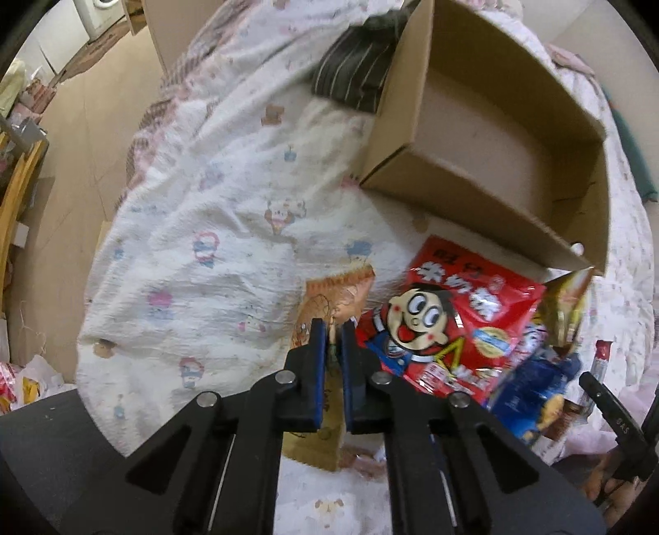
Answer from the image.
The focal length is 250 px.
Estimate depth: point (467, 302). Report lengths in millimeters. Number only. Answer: 151
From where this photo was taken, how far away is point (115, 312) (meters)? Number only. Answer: 0.137
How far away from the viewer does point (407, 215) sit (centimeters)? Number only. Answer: 19.9
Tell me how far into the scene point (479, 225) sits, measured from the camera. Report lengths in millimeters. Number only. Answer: 186
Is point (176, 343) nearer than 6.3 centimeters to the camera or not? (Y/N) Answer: N
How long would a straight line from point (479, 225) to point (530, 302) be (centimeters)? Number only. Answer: 7.8
